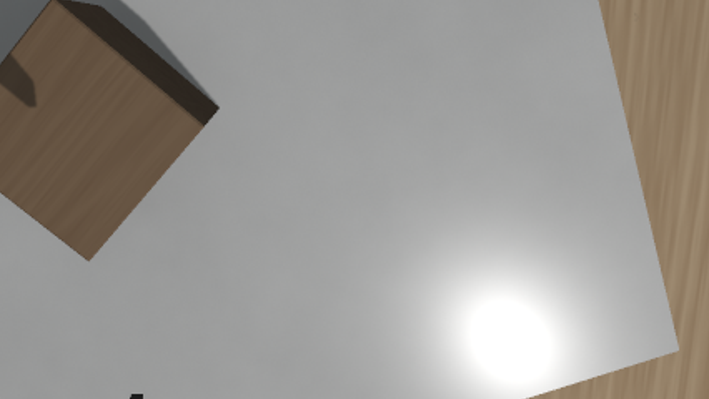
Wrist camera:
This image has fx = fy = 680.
The photo places the surface at column 396, row 386 at a depth of 302 millimetres.
Straight-line distance, the surface at column 396, row 386 to the block at column 79, row 123: 178 millimetres.
The estimated depth of the block at column 79, row 123 from the camera is 204 millimetres.
The surface at column 307, row 278 and the surface at column 312, row 57 are 92 millimetres apart.
In camera coordinates, the surface at column 307, row 278 has a depth of 286 millimetres.
The surface at column 453, row 123 is at a depth of 277 millimetres.
Out of the surface at column 145, row 65 and the surface at column 312, row 57, the one further from the camera is the surface at column 312, row 57.
